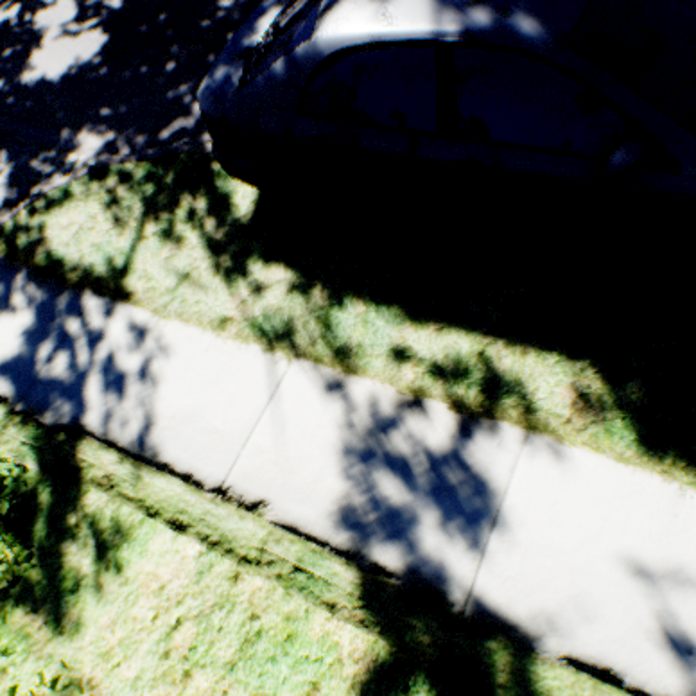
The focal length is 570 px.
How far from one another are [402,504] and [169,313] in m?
2.65

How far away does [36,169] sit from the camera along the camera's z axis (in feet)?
22.1

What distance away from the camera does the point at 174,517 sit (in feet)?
12.9

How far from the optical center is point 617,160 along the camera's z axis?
3133 mm

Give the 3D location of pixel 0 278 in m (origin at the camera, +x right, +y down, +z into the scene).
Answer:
(-3.55, -0.69, 5.72)

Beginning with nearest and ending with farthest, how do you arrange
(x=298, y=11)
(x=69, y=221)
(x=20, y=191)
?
1. (x=298, y=11)
2. (x=69, y=221)
3. (x=20, y=191)

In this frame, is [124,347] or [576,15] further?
[124,347]

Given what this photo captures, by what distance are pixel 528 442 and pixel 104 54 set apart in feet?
24.4

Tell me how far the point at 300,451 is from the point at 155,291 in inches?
85.8

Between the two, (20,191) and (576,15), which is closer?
(576,15)

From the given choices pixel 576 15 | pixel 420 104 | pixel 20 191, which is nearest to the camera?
pixel 576 15

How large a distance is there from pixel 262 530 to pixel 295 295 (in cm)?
191

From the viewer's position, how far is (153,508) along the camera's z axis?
4032mm

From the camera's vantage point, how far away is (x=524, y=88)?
11.1 feet

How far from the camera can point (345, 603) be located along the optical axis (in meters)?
3.39

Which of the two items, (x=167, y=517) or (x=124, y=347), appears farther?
(x=124, y=347)

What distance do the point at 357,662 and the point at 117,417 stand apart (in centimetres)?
261

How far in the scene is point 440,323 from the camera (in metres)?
4.21

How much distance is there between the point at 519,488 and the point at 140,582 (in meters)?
2.61

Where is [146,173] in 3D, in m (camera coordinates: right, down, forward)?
(-2.12, -1.80, 6.02)

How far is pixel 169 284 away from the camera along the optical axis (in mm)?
5096

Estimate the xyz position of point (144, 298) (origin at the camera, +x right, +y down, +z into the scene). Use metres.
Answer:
(-1.83, -0.43, 5.08)

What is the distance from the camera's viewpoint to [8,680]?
3.65 meters
